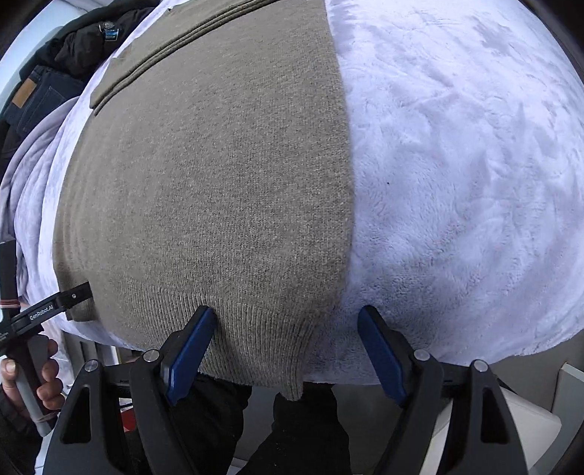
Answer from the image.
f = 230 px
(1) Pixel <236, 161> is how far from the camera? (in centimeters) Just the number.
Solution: 11
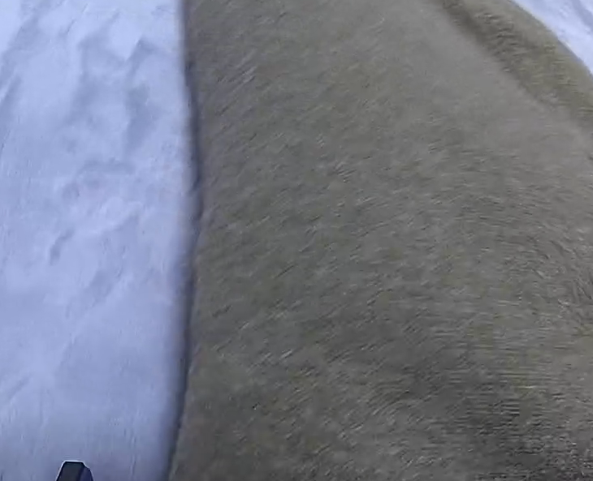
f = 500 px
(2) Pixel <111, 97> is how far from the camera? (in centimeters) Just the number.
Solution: 18
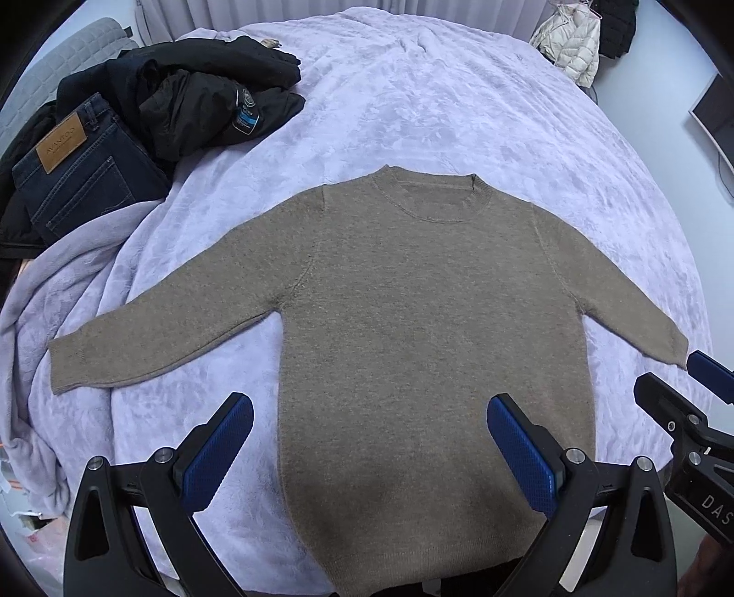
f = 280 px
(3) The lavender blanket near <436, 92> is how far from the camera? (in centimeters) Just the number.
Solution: 47
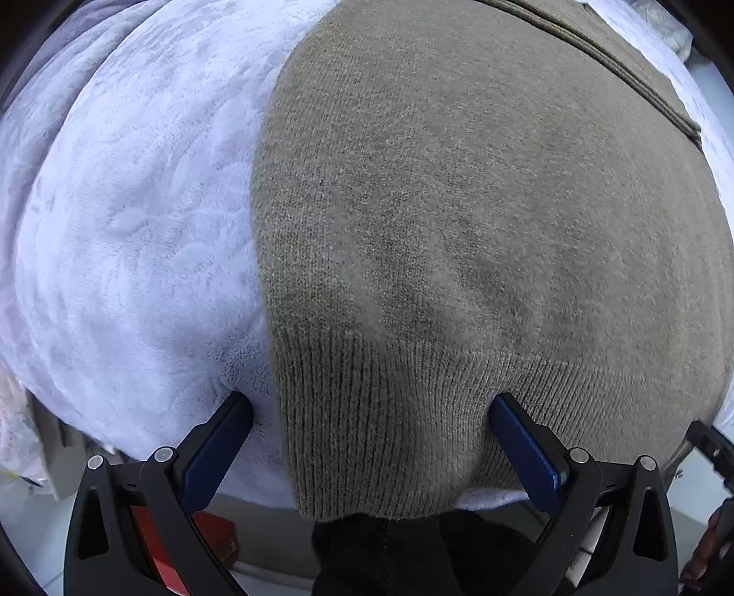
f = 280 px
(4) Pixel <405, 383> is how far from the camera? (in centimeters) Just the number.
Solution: 10
